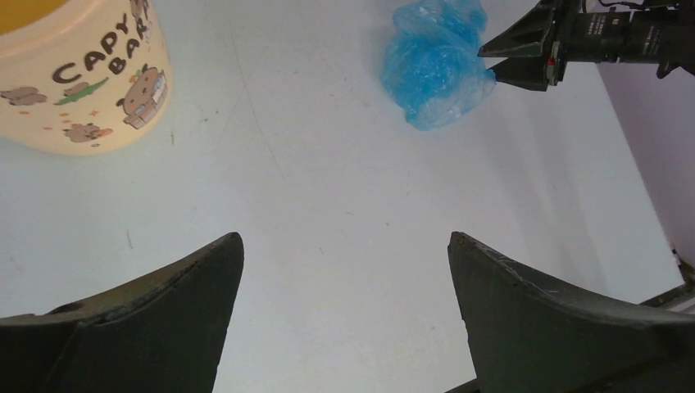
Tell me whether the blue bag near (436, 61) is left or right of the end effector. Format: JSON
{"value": "right"}
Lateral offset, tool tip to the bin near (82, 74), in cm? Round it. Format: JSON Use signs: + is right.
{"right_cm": -22}
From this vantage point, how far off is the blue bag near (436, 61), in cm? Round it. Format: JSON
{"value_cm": 51}
